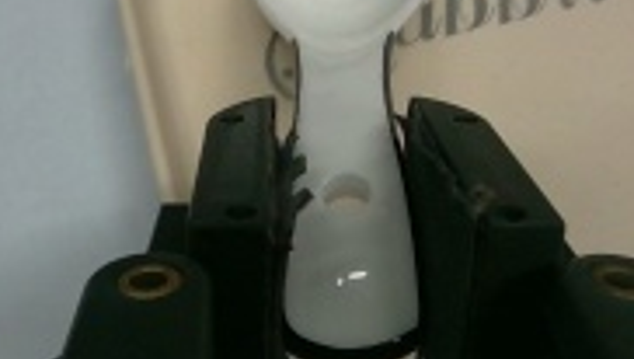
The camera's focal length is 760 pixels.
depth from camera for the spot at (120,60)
approx. 17.5 centimeters
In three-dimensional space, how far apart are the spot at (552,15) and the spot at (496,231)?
approx. 11.6 centimeters
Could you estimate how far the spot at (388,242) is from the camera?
approx. 9.9 centimeters
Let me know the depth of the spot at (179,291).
approx. 7.2 centimeters
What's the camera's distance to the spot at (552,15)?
approx. 17.9 centimeters
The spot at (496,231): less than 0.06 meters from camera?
no
